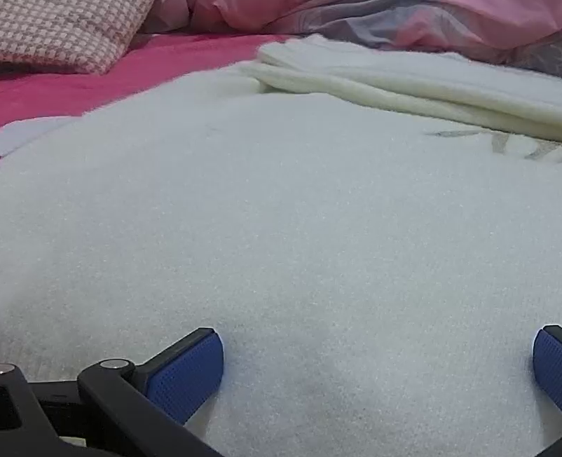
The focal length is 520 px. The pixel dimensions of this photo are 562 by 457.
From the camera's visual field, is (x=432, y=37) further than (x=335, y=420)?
Yes

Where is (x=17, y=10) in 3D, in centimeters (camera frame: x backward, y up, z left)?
(-50.3, 23.7, 31.0)

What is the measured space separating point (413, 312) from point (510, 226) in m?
0.074

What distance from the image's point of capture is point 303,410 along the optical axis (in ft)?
0.449

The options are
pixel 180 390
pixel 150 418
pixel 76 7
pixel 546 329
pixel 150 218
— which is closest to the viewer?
pixel 150 418

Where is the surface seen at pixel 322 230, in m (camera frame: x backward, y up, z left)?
(-0.206, -0.001, -0.016)

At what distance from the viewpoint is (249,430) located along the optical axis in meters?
0.135

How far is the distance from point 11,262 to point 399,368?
16.4cm

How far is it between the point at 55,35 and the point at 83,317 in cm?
44.2

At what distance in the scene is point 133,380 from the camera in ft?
0.323

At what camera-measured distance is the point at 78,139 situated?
0.294m

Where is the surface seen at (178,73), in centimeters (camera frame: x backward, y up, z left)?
(-50.4, 15.2, 10.6)

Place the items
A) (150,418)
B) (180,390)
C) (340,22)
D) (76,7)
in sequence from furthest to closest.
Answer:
(340,22), (76,7), (180,390), (150,418)

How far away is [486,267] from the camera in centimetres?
18.1

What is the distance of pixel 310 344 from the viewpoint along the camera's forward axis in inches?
6.10

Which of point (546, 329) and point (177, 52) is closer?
point (546, 329)

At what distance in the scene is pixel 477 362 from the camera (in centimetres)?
14.2

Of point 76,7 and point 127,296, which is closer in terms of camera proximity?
point 127,296

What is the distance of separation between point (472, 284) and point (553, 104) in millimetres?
210

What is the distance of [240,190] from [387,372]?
121mm

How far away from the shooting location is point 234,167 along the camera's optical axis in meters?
0.261

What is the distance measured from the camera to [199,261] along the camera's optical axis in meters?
0.194

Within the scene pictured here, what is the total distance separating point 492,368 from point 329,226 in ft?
0.298
